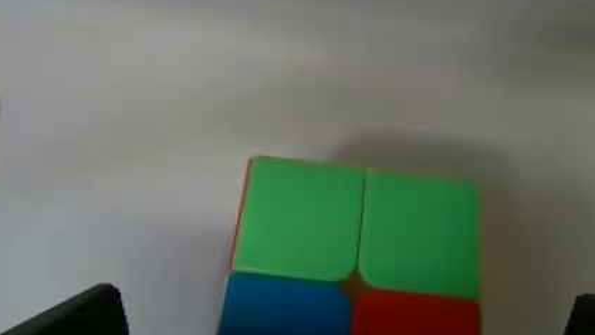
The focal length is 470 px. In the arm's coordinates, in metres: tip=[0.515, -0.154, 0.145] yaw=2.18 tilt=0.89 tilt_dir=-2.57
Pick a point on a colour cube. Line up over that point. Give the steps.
Colour cube: pixel (357, 277)
Going straight down, the gripper lands at: (348, 297)
Gap right in the image ≈ 0.001 m
Gap up in the image ≈ 0.004 m
Image right, in the arm's axes = (cos(yaw), sin(yaw)) = (cos(2.18), sin(2.18)) = (-0.572, 0.820)
Image up, in the arm's axes = (-sin(yaw), cos(yaw)) = (-0.820, -0.572)
Move = gap right × image right + gap up × image up = 0.001 × (-0.572, 0.820) + 0.004 × (-0.820, -0.572) = (-0.004, -0.001) m
New position = tip + move = (0.515, -0.154) + (-0.004, -0.001) = (0.511, -0.155) m
Length of the move = √((-0.004)² + (-0.001)²) = 0.004 m
Lined up before the move (within 0.02 m)? 0.004 < 0.02, so yes
